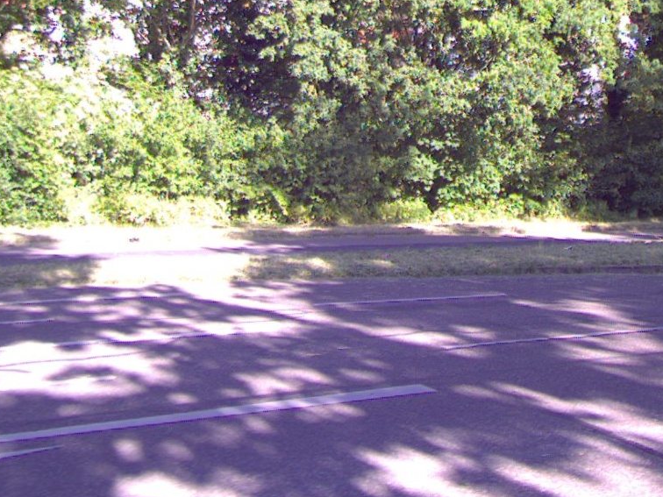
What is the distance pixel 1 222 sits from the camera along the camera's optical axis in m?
18.8

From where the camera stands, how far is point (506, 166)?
24997mm

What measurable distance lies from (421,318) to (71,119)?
1423 centimetres

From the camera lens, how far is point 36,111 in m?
19.5

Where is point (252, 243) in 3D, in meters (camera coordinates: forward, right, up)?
(15.97, -1.46, 0.10)

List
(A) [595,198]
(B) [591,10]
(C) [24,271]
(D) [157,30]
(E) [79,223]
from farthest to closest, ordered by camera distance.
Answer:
(D) [157,30], (A) [595,198], (B) [591,10], (E) [79,223], (C) [24,271]

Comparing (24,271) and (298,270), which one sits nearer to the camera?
(24,271)

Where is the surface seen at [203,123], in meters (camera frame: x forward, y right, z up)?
(22.25, -3.32, 3.14)

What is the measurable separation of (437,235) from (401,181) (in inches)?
221

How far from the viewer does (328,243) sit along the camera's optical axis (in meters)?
16.1

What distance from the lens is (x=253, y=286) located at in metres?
11.6

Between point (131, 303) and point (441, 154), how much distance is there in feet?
50.0

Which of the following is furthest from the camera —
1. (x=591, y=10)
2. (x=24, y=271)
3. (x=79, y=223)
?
(x=591, y=10)

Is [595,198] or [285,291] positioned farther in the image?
[595,198]

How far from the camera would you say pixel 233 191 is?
2221 centimetres

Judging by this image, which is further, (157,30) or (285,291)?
(157,30)

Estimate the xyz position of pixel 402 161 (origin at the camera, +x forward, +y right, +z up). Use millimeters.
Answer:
(23199, 1916, 2269)

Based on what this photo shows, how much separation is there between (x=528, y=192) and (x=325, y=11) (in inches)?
304

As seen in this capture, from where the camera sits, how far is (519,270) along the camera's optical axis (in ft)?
46.3

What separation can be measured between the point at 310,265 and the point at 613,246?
20.4 ft

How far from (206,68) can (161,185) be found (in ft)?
23.9

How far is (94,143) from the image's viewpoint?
21.0 m

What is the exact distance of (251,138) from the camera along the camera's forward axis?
2216 cm
